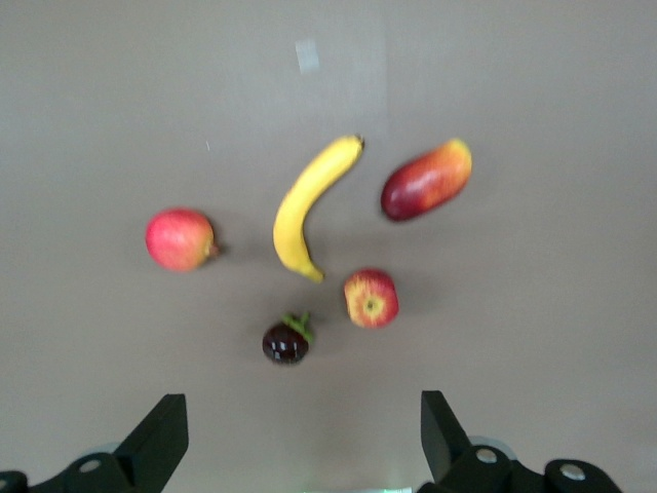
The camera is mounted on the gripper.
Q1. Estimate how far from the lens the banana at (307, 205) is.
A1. Its depth is about 48.1 cm.

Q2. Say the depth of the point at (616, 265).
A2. 52.6 cm.

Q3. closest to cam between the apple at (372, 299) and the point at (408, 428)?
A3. The apple at (372, 299) sits closer.

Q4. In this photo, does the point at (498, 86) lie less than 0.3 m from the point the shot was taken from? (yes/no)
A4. No

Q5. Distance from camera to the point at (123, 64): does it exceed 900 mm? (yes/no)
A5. No

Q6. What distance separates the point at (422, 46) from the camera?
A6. I'd say 46.3 cm.

